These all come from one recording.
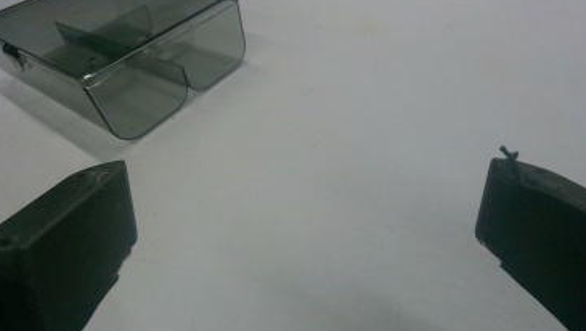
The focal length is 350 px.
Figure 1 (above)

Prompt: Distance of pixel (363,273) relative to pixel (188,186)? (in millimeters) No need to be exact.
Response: 101 mm.

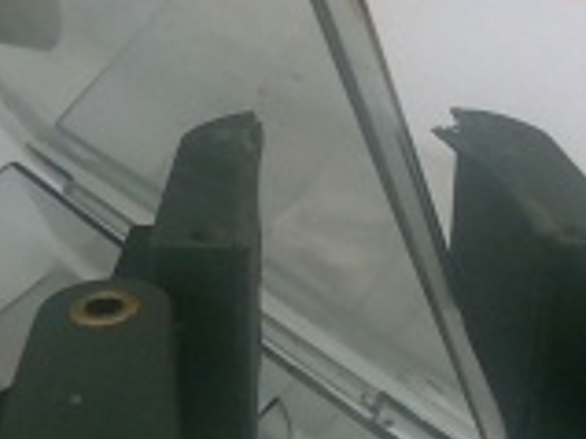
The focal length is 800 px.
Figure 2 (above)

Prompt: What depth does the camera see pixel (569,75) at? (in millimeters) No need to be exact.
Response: 288 mm.

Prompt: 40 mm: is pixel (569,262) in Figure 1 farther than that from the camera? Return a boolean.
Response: True

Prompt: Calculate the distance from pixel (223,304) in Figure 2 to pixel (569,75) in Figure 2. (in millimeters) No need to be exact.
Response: 246 mm.

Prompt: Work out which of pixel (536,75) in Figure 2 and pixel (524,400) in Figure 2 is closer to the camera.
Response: Pixel (524,400) in Figure 2.

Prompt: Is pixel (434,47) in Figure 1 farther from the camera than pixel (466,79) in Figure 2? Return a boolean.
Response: False

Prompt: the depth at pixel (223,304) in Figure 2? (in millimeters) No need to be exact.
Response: 75 mm.

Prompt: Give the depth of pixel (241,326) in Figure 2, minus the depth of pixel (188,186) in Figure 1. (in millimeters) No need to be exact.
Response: -110 mm.

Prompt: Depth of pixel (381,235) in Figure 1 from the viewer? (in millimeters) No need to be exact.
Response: 154 mm.

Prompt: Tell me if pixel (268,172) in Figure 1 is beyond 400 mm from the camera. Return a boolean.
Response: False

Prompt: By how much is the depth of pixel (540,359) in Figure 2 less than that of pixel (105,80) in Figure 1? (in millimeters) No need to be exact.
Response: 108 mm.

